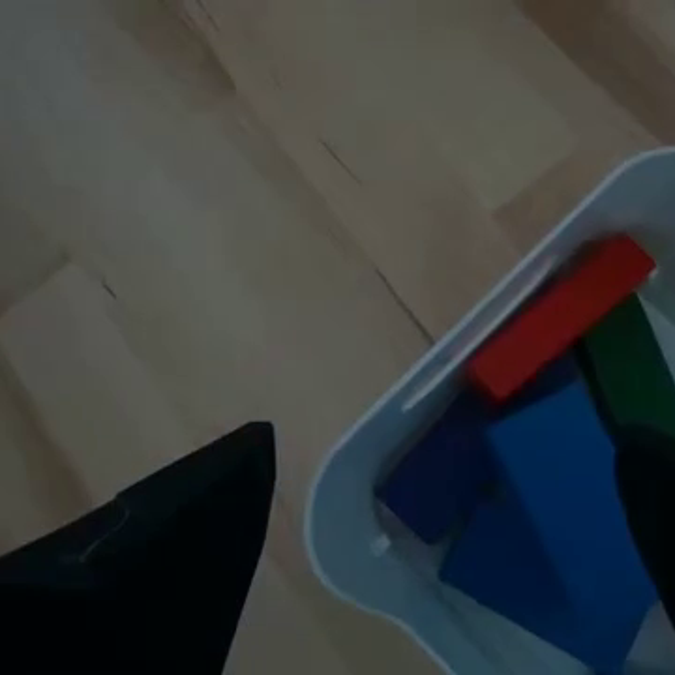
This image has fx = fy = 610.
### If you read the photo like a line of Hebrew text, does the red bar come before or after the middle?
before

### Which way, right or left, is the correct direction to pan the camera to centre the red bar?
right

